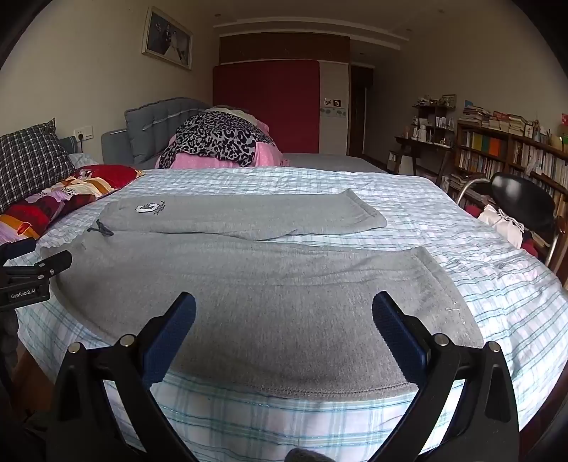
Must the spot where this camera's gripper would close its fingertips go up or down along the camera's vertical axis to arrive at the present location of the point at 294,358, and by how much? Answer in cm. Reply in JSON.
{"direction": "down", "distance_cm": 7.8}

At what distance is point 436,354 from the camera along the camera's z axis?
0.168 feet

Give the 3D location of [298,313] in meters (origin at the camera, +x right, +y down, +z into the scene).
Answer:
(0.018, 0.088, 0.224)

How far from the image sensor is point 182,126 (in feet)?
4.867

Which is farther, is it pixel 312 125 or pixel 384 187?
pixel 312 125

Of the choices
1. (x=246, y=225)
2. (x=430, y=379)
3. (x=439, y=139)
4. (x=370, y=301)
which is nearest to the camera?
(x=430, y=379)

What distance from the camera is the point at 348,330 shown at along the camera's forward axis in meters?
0.196

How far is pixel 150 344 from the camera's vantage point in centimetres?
6.0

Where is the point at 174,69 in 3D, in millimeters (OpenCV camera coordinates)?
(-1239, -1879, 1766)

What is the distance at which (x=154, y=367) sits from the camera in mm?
58

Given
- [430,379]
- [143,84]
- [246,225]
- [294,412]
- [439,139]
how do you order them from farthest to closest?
1. [439,139]
2. [143,84]
3. [246,225]
4. [294,412]
5. [430,379]

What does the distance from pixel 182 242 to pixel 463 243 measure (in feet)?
1.841

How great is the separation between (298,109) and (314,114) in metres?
0.268

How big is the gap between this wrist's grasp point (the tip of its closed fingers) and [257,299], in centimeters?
12.6

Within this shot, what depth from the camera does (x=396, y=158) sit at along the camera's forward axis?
3.264m

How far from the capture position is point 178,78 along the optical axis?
1.929m

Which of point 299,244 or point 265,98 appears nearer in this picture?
point 299,244

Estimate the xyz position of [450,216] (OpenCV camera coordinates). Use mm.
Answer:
(466, -44, 470)

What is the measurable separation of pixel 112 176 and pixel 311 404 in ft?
3.050

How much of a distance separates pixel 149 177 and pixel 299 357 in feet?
2.842

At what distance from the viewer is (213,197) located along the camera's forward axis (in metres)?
0.592

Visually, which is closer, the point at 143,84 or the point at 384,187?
the point at 384,187

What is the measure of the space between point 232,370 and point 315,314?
10.6 cm

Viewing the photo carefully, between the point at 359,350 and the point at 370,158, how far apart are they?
528.5 cm

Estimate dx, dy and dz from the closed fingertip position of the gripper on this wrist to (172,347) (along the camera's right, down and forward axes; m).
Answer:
(-0.046, 0.011, -0.056)

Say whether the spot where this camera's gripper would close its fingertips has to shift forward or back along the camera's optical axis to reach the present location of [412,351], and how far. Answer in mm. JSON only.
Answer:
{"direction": "back", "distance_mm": 69}

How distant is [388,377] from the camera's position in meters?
0.142
